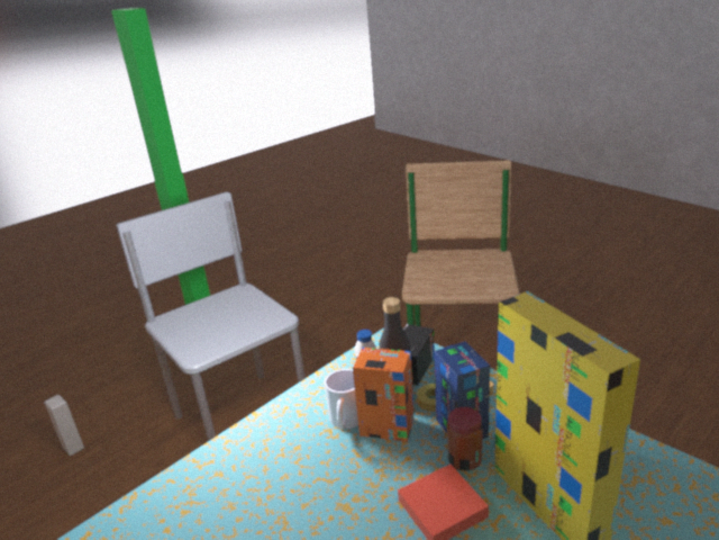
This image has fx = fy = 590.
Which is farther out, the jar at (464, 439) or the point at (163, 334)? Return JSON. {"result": "point at (163, 334)"}
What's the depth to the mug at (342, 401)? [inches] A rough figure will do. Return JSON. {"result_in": 44}
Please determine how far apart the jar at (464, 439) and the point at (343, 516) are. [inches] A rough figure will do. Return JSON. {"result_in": 9}
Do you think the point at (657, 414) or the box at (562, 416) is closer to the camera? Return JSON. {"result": "box at (562, 416)"}
